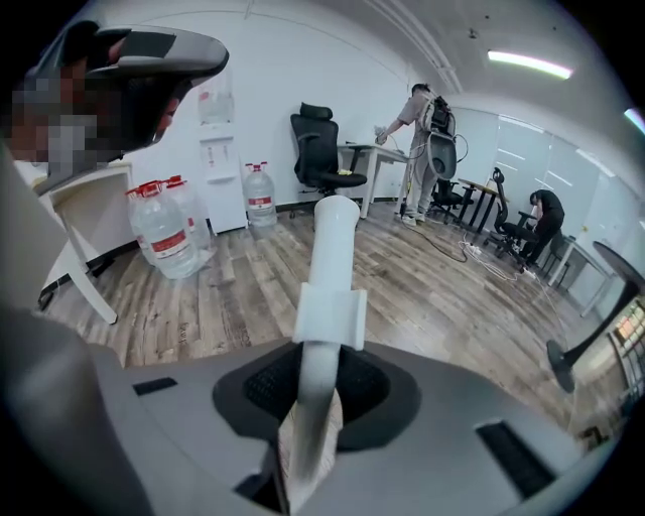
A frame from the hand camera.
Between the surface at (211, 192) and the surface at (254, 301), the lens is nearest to the surface at (254, 301).
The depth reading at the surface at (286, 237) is 1.122 m.
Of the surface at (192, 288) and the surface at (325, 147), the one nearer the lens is the surface at (192, 288).
